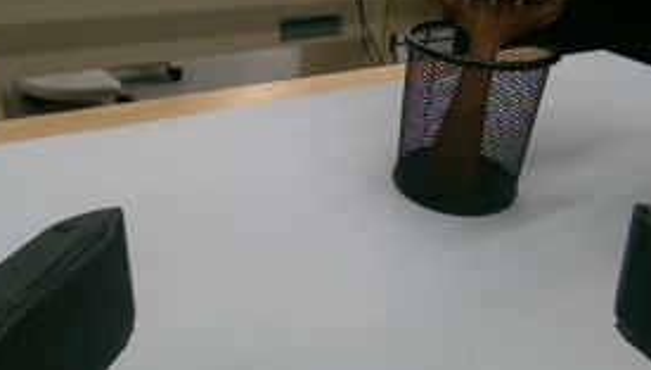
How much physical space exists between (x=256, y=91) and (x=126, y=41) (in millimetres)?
990

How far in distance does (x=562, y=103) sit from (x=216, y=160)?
330 millimetres

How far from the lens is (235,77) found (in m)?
2.23

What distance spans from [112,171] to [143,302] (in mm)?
132

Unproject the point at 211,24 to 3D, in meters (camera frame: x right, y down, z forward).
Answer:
(-0.317, -0.445, 1.434)

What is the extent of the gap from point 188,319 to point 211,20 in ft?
4.35

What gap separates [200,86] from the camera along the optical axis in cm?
211.3

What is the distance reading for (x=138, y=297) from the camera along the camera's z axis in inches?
9.69

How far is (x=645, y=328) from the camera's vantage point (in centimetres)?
8.6

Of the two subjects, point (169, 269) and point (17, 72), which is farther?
point (17, 72)

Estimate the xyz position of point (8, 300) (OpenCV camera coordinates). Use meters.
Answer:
(-0.038, 0.014, 0.061)

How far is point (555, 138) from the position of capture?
42.3 centimetres

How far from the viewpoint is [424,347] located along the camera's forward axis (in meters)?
0.23

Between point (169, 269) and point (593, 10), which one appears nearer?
point (169, 269)

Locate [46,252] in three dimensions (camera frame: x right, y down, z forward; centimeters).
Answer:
(-4.0, 1.0, 7.2)

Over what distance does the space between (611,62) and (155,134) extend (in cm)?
51.9

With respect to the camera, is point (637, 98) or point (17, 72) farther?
point (17, 72)

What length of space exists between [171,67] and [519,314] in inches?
84.95

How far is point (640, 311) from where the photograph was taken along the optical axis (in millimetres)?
87

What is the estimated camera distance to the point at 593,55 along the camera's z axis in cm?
62.3

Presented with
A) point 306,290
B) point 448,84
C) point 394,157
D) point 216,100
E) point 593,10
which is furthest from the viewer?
point 593,10

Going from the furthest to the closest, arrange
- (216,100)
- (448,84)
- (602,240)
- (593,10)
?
(593,10), (216,100), (602,240), (448,84)

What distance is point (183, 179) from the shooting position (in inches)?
13.44
